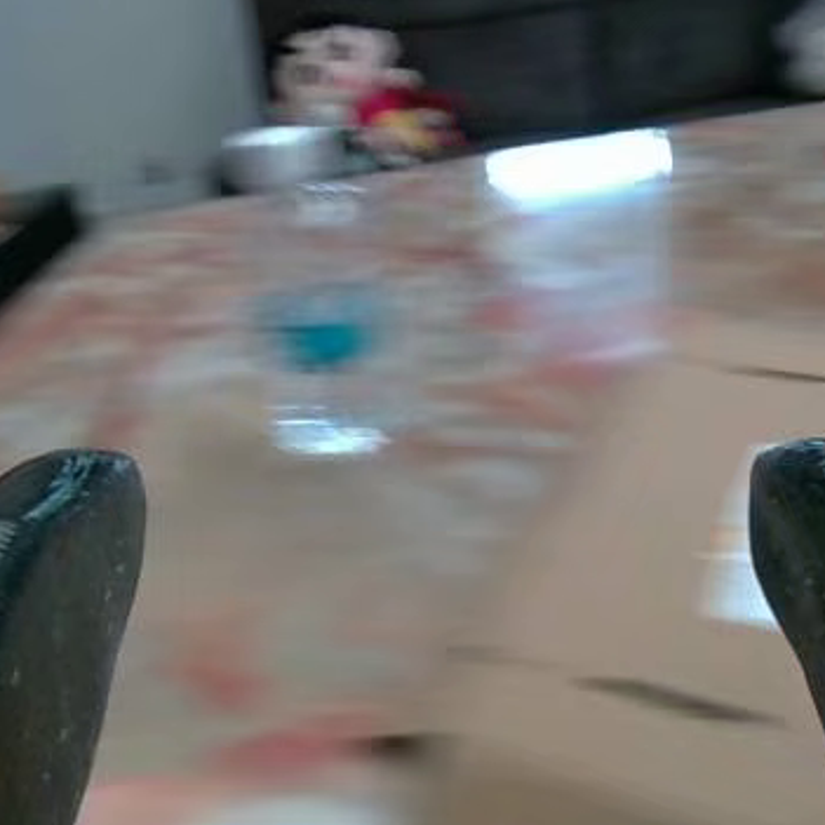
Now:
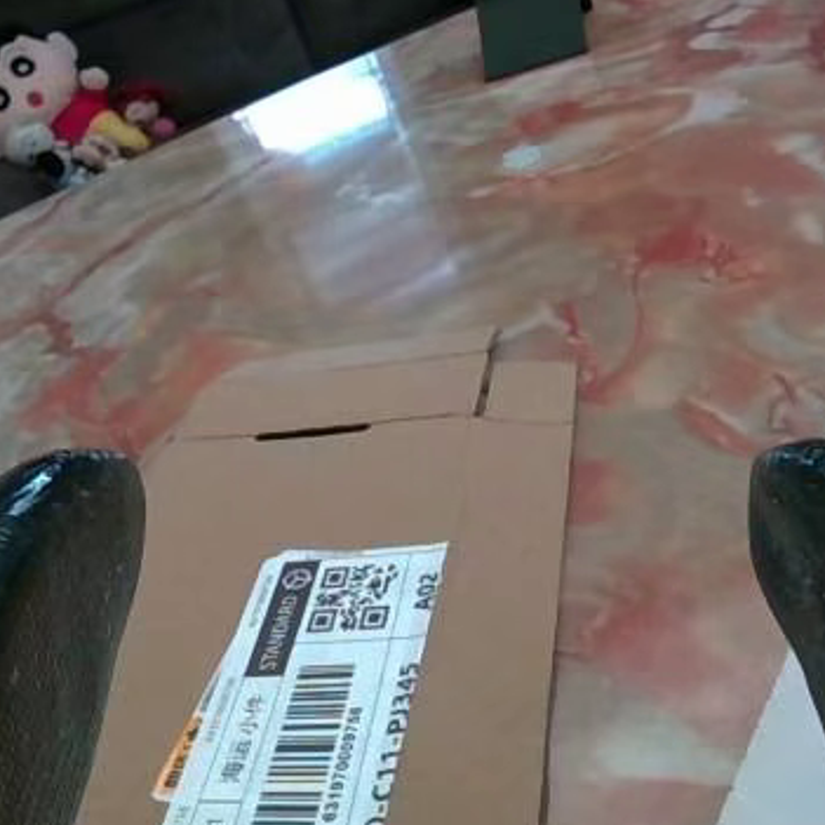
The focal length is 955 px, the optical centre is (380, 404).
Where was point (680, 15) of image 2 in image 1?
out of view
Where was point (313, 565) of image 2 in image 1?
hidden
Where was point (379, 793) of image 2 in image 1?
out of view
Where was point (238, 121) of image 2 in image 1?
[610, 143]
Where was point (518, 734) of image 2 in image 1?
out of view
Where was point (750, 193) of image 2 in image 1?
out of view
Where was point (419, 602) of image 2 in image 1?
out of view
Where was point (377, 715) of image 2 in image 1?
out of view
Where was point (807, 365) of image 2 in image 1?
out of view
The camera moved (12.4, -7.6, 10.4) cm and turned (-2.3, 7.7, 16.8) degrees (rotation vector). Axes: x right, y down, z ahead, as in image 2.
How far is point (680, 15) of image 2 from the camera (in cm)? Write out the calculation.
In image 1: out of view, so can't triangulate
Estimated depth ≈ 57.4 cm
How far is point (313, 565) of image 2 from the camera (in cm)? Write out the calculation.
In image 1: hidden, so can't triangulate
Estimated depth ≈ 25.3 cm
